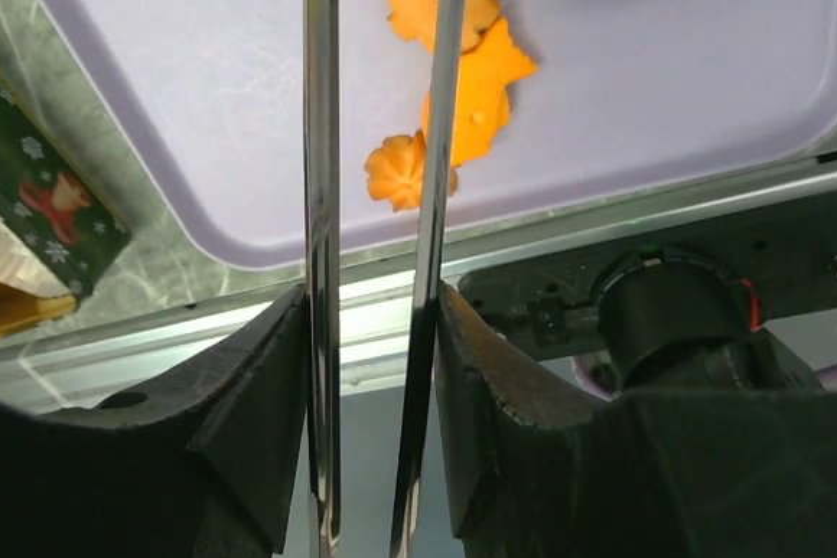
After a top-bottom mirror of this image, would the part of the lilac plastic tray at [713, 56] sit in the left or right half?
right

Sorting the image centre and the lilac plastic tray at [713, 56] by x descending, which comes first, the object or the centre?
the object

